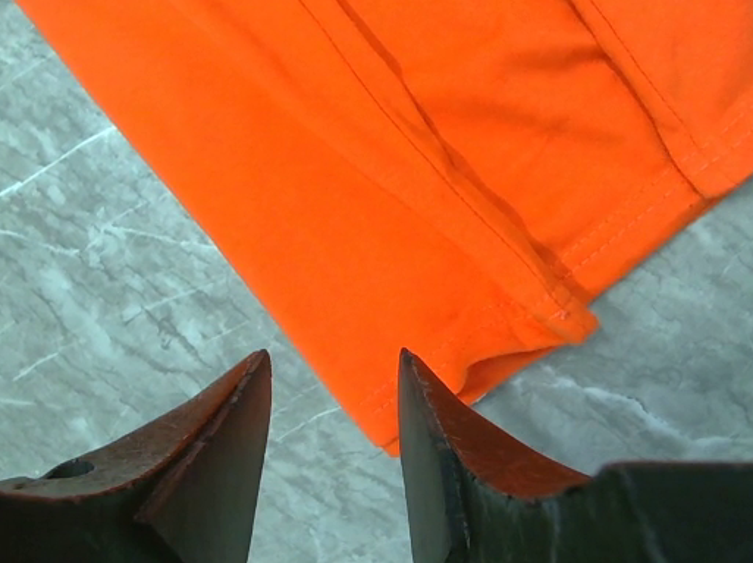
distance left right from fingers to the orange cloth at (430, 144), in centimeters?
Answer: right 3.1 cm
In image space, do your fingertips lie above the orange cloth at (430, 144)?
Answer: no
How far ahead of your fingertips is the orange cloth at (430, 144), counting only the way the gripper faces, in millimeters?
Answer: around 84 mm
